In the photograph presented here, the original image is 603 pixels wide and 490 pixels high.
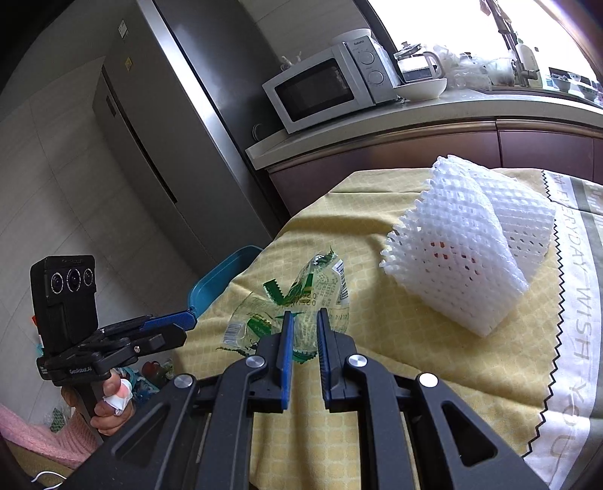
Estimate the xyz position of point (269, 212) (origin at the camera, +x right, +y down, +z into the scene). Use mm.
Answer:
(-124, -181, 838)

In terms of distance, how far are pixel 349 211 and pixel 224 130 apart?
600 mm

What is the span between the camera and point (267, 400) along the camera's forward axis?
0.209 ft

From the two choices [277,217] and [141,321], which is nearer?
[141,321]

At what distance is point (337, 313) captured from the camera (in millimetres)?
134

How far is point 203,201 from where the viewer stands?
0.882 m

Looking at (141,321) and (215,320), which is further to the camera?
(215,320)

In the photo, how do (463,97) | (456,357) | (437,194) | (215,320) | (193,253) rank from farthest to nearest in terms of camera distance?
1. (193,253)
2. (463,97)
3. (215,320)
4. (437,194)
5. (456,357)

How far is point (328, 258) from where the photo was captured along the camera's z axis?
0.483 ft

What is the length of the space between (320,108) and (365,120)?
0.299 m

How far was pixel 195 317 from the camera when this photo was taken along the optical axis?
7.56 inches

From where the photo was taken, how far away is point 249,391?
0.067 meters

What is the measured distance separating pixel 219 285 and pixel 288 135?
26.44 inches

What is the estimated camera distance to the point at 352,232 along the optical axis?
281 mm

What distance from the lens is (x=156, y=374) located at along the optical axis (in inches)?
45.40

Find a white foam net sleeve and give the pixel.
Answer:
[472, 240]

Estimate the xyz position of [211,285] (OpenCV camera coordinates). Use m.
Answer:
(-0.218, 0.058, 0.518)

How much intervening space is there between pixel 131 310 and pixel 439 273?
1593 mm
